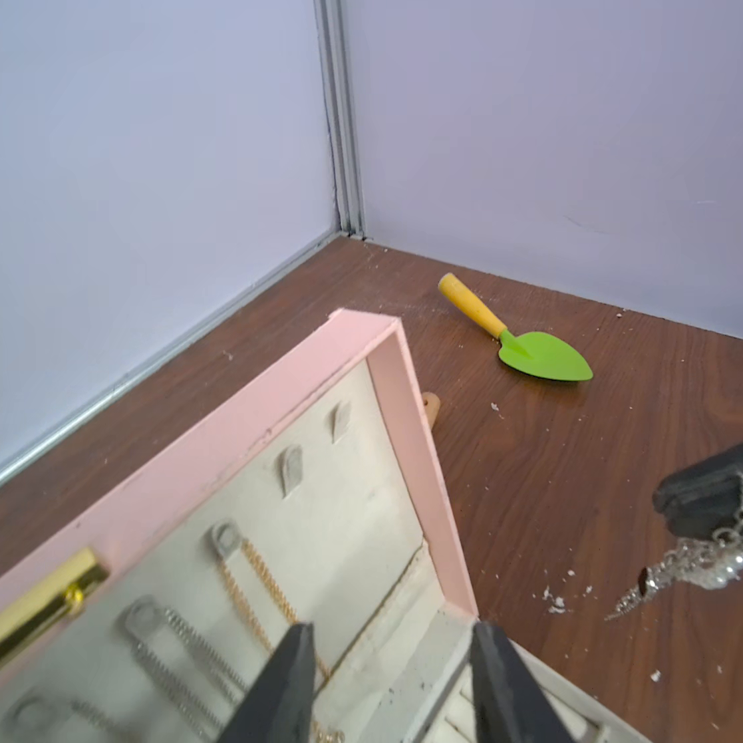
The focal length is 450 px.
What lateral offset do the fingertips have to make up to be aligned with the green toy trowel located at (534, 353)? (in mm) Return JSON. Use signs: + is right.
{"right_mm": 159}
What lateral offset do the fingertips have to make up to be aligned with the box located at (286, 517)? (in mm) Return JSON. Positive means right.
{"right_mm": -34}
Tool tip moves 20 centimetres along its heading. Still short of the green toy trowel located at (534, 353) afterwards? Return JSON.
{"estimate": true}
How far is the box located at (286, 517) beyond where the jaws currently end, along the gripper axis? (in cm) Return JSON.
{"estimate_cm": 5.3}
